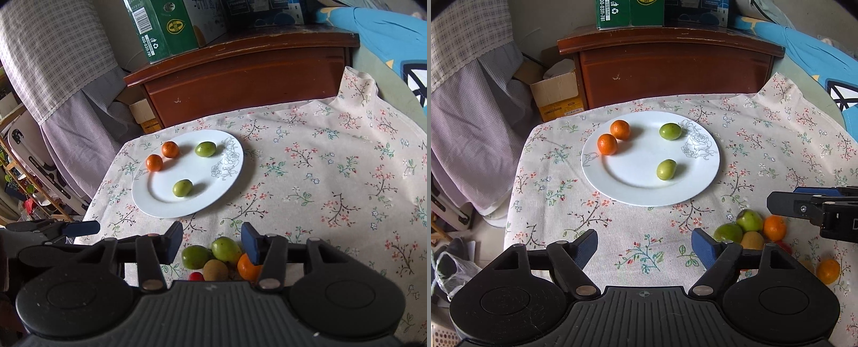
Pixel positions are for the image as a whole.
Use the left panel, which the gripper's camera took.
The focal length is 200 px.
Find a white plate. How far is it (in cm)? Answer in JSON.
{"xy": [163, 205], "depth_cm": 30.0}
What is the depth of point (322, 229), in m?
0.204
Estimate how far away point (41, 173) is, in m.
0.621
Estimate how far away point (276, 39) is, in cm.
27.5
